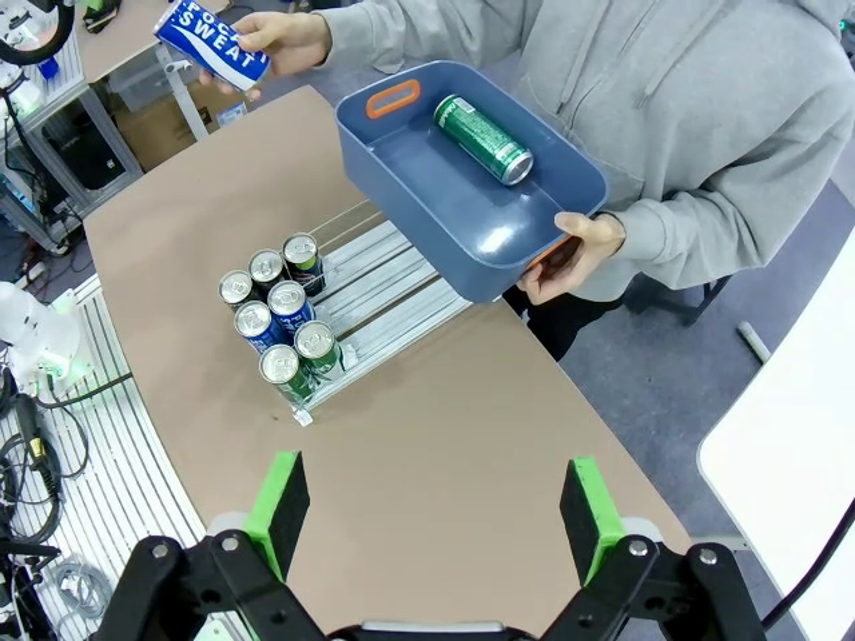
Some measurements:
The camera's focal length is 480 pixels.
Prompt: gripper aperture needed for the dark can at column 303, row 261?
Response: 5.2 centimetres.

Prompt: What's the depth to the blue bin at column 478, row 230?
Response: 55.0 centimetres.

Prompt: From the camera's point of view, which is nearer: the dark can at column 303, row 261 or the blue-and-white can at column 189, row 27?
Response: The blue-and-white can.

